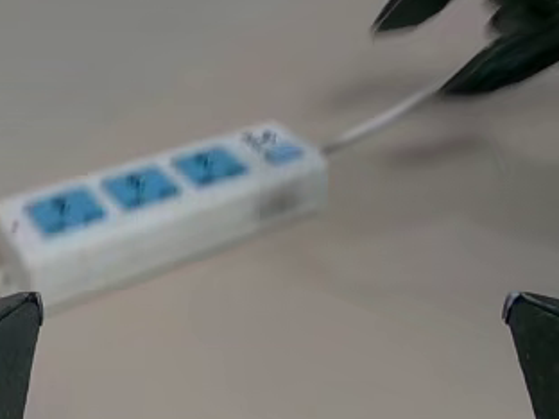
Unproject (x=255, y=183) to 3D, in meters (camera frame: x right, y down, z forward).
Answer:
(-0.013, -0.013, 0.377)

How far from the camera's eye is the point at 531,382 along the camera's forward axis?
0.10 metres

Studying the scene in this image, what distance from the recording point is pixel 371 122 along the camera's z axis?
0.49 m

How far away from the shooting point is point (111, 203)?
35.4 cm

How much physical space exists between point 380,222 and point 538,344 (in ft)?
1.00

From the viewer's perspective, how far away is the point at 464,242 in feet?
1.29

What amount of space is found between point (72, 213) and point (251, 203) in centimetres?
9.5

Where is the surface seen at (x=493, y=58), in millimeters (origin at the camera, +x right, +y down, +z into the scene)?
(115, -82, 405)

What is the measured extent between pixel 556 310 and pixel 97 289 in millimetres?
281

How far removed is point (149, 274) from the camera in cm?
35.7

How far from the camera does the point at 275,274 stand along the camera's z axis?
362mm

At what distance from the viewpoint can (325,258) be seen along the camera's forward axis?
37.5 cm

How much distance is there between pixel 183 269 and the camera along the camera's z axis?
36.2cm

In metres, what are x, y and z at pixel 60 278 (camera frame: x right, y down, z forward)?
(-0.104, 0.033, 0.326)

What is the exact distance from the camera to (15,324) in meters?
0.09
